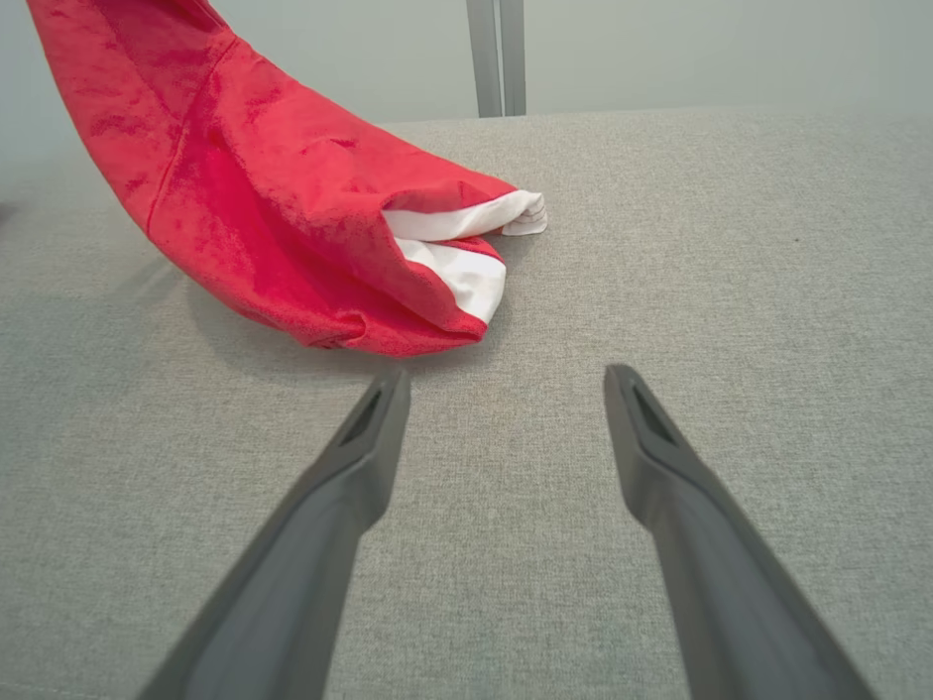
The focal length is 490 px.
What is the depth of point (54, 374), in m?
0.277
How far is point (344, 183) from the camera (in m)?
0.223
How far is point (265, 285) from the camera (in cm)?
24.0
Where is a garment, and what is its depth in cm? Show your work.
Position in the image: (323, 222)
Opposite edges: (43, 43), (491, 315)
Size in the image = √((491 − 43)² + (315 − 43)²) = 524 px
Actual size ≈ 24.0 cm
Distance from the camera = focal length × actual size ÷ size in the image = 490 × 24.0 ÷ 524 = 22.4 cm
